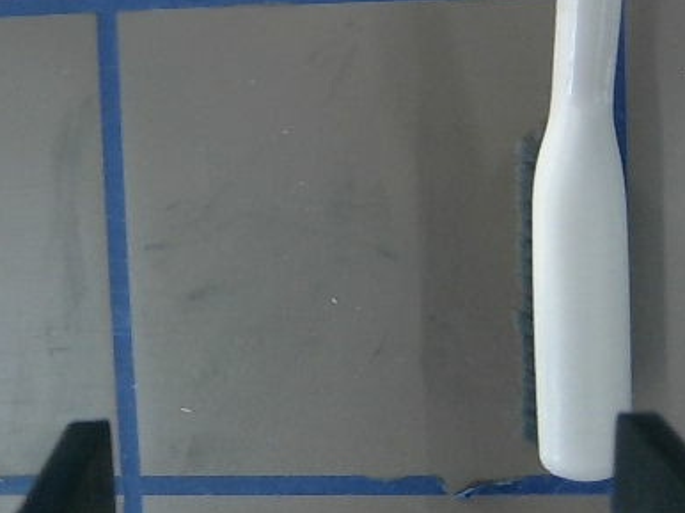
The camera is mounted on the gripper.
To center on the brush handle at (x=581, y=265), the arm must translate right.
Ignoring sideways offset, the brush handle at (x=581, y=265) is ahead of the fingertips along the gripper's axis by 17.1cm.
